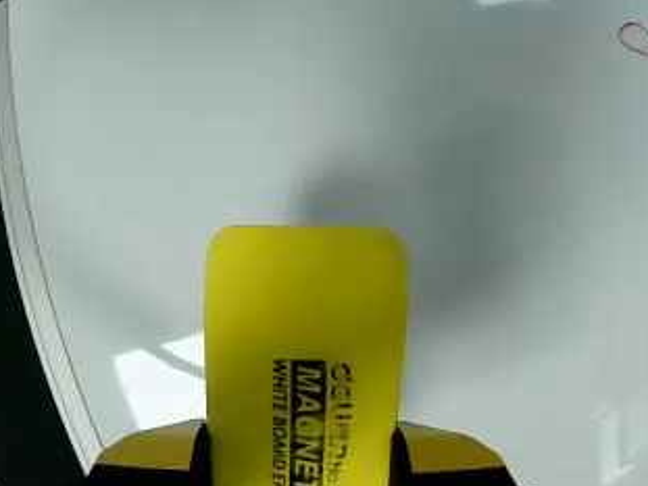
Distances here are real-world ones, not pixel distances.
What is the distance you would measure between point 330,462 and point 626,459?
229 mm

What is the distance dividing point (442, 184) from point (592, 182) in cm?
8.8

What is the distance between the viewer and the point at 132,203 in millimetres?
187

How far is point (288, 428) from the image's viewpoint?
9.2 cm

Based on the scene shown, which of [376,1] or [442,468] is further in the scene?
[376,1]

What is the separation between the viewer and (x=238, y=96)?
19.1cm

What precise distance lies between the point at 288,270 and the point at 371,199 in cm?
10.4

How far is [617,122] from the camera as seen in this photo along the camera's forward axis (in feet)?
0.662

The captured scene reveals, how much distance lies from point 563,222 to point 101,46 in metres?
0.251

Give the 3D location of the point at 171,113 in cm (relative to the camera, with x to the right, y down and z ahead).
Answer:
(-7.0, -6.0, 18.9)

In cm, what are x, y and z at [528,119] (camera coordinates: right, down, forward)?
(10.3, -6.1, 19.8)

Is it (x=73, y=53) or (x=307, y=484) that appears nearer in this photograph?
(x=307, y=484)

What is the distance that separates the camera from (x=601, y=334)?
197 mm

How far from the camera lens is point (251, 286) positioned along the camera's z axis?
0.094 meters

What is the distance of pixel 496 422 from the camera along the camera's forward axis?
0.633ft

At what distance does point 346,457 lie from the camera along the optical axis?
0.090 m

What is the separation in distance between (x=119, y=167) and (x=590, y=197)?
235 mm

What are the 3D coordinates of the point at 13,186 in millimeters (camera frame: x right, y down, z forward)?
(-159, -29, 184)

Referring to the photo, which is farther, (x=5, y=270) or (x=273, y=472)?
(x=5, y=270)

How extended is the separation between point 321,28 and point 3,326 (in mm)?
223

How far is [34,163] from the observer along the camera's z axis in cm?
18.5
